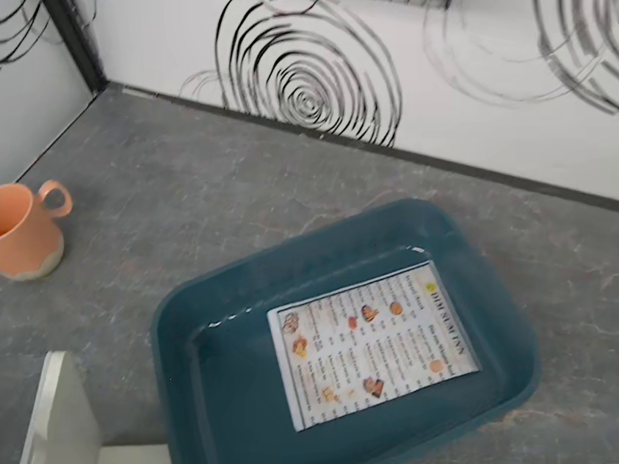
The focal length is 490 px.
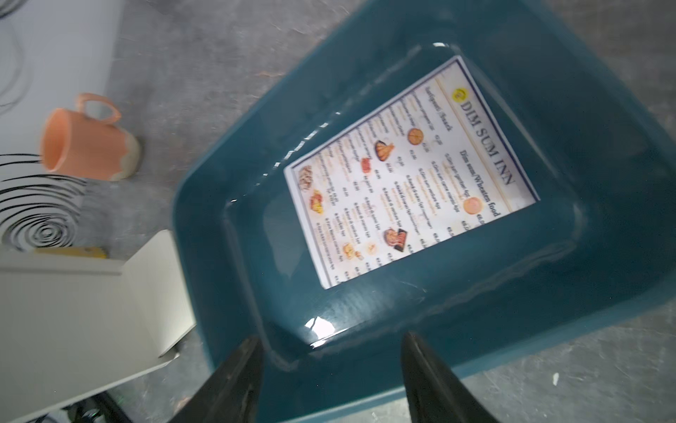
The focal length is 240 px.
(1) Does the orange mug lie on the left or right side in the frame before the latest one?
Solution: left
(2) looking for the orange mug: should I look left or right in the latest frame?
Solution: left
